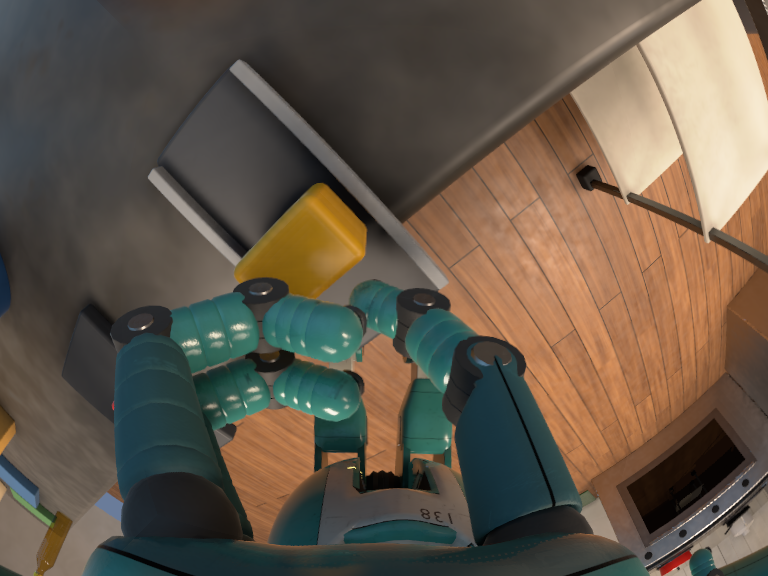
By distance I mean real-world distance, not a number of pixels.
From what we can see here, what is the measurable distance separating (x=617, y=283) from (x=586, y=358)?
0.41m

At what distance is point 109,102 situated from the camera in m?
0.11

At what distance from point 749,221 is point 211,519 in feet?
7.96

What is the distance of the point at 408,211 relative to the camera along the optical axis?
15.5 centimetres

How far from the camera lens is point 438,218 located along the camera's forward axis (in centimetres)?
108.9

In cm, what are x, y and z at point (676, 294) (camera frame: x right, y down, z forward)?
(151.2, 3.4, 126.9)

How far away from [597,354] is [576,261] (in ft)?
1.87

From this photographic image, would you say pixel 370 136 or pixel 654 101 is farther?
pixel 654 101

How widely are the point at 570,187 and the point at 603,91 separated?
42.6 cm

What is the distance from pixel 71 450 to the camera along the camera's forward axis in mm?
260

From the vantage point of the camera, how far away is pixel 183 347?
69 millimetres

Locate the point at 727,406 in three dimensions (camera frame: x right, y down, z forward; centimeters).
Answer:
(262.0, 90.4, 146.7)

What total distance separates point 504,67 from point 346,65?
0.07 meters

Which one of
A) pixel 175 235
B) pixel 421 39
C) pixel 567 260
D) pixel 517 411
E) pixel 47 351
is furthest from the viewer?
pixel 567 260

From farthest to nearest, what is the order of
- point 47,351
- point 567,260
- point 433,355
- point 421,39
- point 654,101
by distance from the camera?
point 567,260, point 654,101, point 47,351, point 421,39, point 433,355

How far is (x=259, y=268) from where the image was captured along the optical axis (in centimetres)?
11.2

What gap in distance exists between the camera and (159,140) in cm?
12.8

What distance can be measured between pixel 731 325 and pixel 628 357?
3.225ft

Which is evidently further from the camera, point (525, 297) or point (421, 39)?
point (525, 297)

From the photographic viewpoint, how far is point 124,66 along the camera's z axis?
0.11 meters

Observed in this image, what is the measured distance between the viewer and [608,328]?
4.373 feet

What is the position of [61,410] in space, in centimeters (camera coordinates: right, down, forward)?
(-34.6, 13.1, 22.3)

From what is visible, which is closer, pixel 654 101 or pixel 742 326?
pixel 654 101
